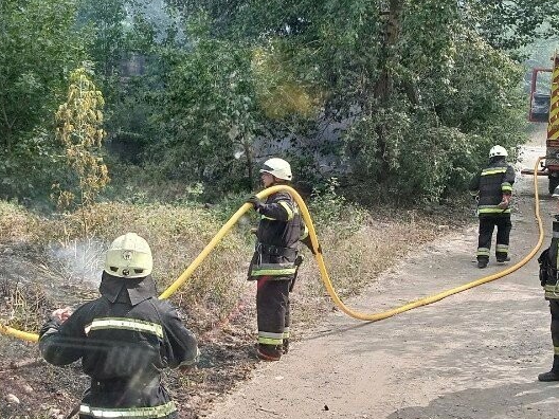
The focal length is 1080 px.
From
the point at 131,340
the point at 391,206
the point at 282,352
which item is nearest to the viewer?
the point at 131,340

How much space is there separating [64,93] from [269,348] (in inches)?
276

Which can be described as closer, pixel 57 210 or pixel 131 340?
pixel 131 340

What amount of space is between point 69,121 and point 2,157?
4861 mm

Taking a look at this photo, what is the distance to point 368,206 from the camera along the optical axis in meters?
16.0

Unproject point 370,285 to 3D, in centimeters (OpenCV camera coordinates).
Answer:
(94, 79, 1125)

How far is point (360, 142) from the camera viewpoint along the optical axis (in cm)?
1576

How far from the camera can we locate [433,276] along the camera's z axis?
39.0 ft

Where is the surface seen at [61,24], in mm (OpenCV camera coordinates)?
(-2904, -2467, 14533)

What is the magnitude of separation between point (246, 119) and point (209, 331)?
695 cm

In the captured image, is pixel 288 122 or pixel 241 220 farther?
pixel 288 122

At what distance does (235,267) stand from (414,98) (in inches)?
261

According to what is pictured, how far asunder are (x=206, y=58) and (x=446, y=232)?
13.5 feet

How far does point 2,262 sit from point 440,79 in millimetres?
8561

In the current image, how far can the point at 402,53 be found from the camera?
15746mm

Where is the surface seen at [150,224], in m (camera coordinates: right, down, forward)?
(-1.28, 0.15, 10.78)

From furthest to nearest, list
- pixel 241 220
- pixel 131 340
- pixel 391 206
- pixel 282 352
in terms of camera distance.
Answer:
pixel 391 206
pixel 241 220
pixel 282 352
pixel 131 340

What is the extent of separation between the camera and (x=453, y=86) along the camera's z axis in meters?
16.7

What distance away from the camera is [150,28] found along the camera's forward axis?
1833cm

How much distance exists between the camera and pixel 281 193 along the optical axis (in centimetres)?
875

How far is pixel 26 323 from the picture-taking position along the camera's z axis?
7.95 m

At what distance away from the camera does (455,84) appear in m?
16.8
